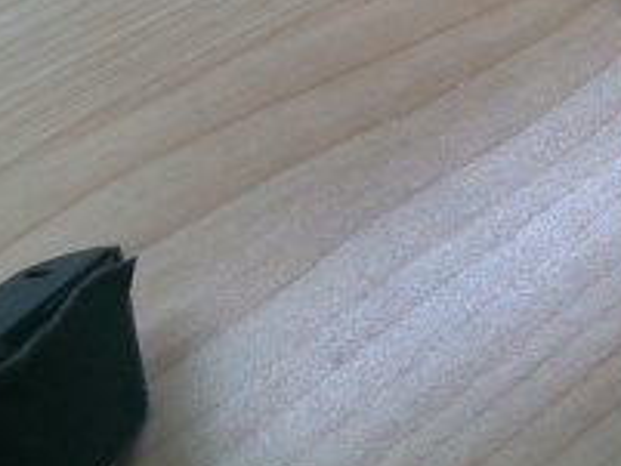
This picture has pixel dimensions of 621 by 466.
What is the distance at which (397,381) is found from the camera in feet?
0.317

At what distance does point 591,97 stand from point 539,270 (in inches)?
1.38

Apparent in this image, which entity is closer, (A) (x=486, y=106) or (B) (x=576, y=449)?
(B) (x=576, y=449)

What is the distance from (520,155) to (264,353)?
53 mm

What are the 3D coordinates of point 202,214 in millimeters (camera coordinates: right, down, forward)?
(-17, -3, 114)

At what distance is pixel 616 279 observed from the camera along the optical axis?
9.8cm

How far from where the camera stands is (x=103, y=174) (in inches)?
4.74

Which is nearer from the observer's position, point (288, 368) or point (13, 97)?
point (288, 368)

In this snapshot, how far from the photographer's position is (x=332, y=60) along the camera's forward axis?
0.124 m

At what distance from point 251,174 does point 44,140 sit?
0.037 m

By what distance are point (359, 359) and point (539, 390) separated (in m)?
0.027

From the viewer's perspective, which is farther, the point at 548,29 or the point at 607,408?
the point at 548,29

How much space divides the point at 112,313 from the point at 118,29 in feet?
0.229

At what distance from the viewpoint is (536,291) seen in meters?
0.099

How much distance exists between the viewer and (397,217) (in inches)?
4.27

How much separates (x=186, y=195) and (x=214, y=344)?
0.026m

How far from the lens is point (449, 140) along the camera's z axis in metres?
0.114

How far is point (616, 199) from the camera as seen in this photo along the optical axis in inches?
4.09

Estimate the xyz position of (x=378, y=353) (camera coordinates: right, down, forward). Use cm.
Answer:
(1.0, 1.8, 9.9)

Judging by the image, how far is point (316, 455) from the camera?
0.094 meters

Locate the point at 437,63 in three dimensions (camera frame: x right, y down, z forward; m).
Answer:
(0.023, -0.031, 0.121)
